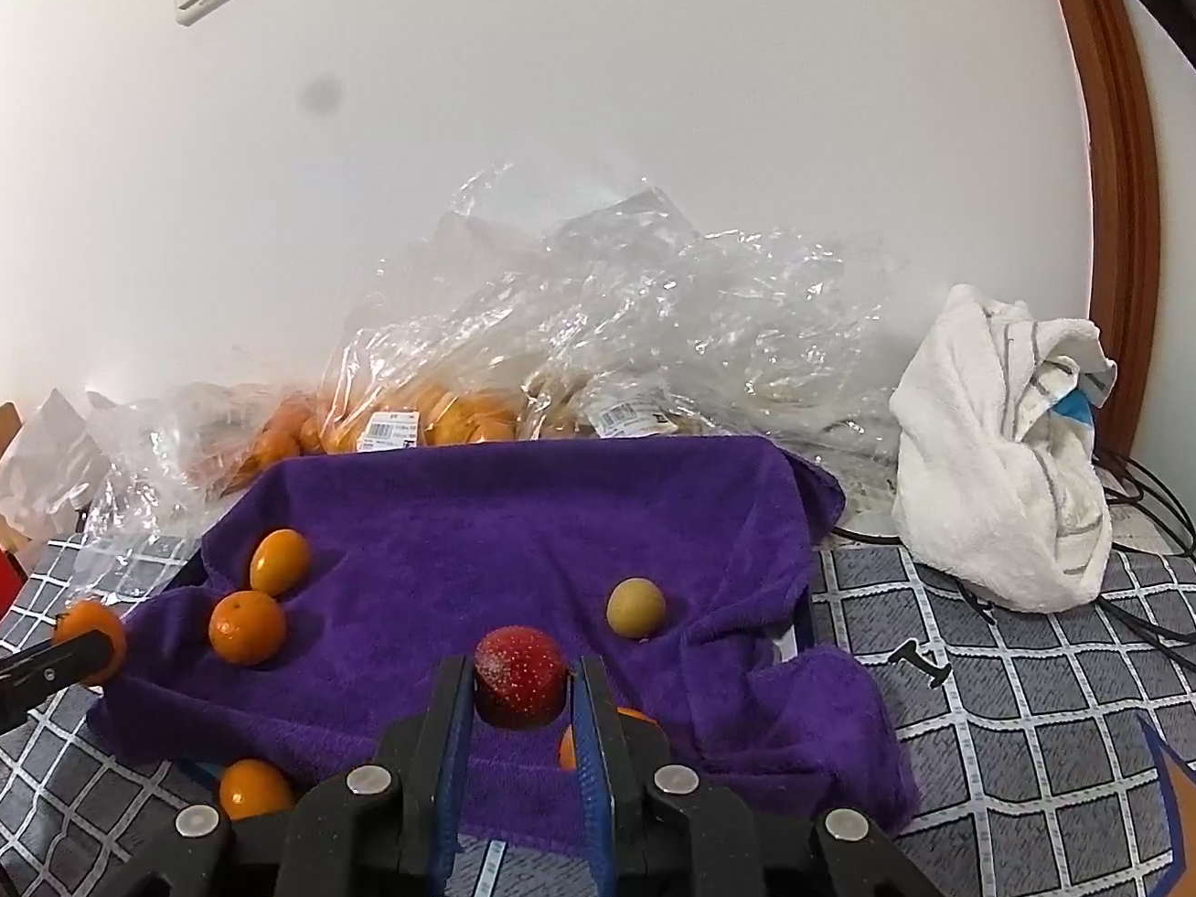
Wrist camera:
Q: Do you know how wide the yellow-green fruit at <635, 607> is? Measure in millimetres. Answer in JSON.
A: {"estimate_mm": 24}
Q: How far does the small orange at <248, 624> lie from the point of view of this shot? Measure in millimetres. Answer in JSON.
A: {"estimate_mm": 251}
Q: Please tell me whether the small red fruit at <517, 660> or the yellow-green fruit at <635, 607> is farther from the camera. Answer in JSON.
A: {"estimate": "yellow-green fruit"}
